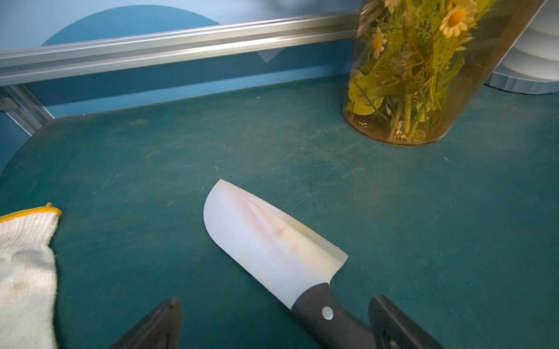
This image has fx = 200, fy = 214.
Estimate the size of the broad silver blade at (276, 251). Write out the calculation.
Real size ≈ 12.9 cm
Edge pixels: (206, 200), (320, 283)
Size in pixels = sqrt((320 - 206)^2 + (283 - 200)^2) = 141 px
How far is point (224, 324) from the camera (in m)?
0.137
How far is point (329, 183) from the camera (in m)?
0.212
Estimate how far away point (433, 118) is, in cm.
21.8
